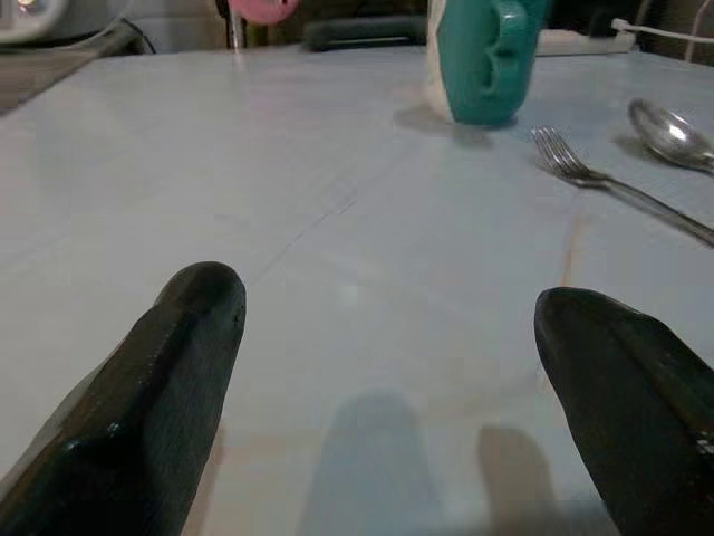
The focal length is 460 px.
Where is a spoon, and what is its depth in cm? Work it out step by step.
Pixel: (665, 133)
Endpoints: (661, 155), (682, 120)
Size in pixels = √((682 − 661)² + (155 − 120)²) = 41 px
Real size ≈ 2.5 cm
Distance = focal length × real size / size in pixels = 460 × 2.5 / 41 = 28.0 cm
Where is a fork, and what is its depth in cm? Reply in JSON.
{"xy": [563, 162], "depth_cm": 26.8}
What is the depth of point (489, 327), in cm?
15.6
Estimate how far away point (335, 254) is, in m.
0.197
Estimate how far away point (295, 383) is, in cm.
13.6
